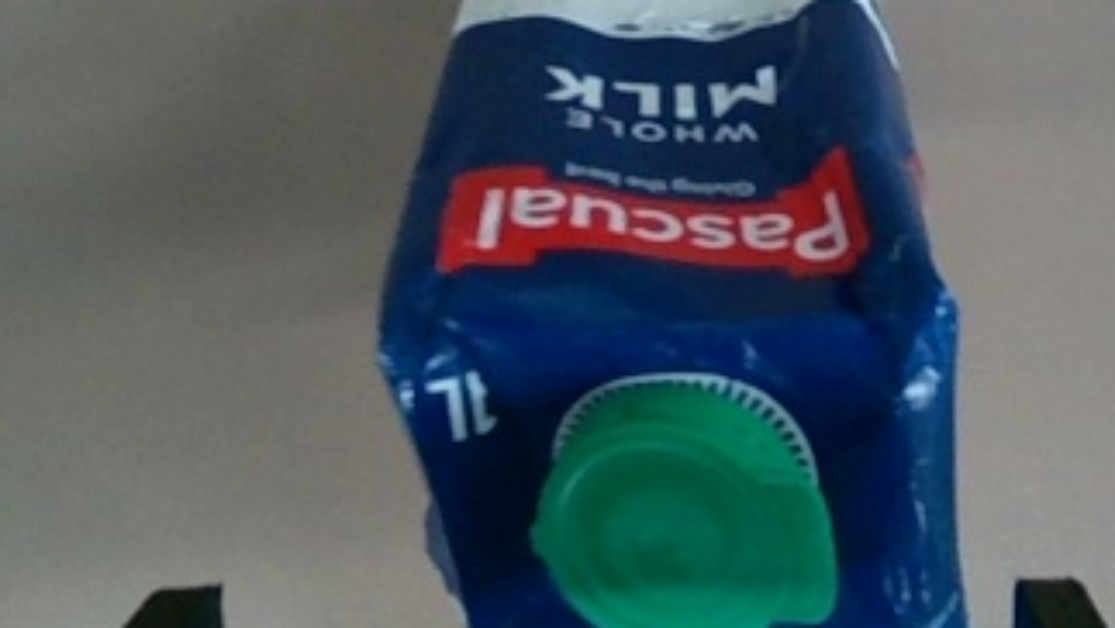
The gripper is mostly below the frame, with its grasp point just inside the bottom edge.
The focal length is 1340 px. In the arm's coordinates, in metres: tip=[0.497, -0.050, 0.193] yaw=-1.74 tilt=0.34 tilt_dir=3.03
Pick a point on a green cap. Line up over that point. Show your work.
Green cap: pixel (681, 529)
Spot straight below the gripper: (620, 605)
Gap right in the picture: about 0.007 m
Gap up in the picture: about 0.018 m
Picture right, in the arm's axes = (cos(yaw), sin(yaw)) = (cos(-1.74), sin(-1.74)) = (-0.168, -0.986)
Picture up, in the arm's axes = (-sin(yaw), cos(yaw)) = (0.986, -0.168)
Move = gap right * picture right + gap up * picture up = 0.007 * (-0.168, -0.986) + 0.018 * (0.986, -0.168) = (0.017, -0.010) m
Target = tip + move = (0.497, -0.050) + (0.017, -0.010) = (0.514, -0.060) m
Length of the move = sqrt(0.017^2 + (-0.010)^2) = 0.01972 m
Lined up before the move (within 0.02 m)? 0.01972 < 0.02, so yes
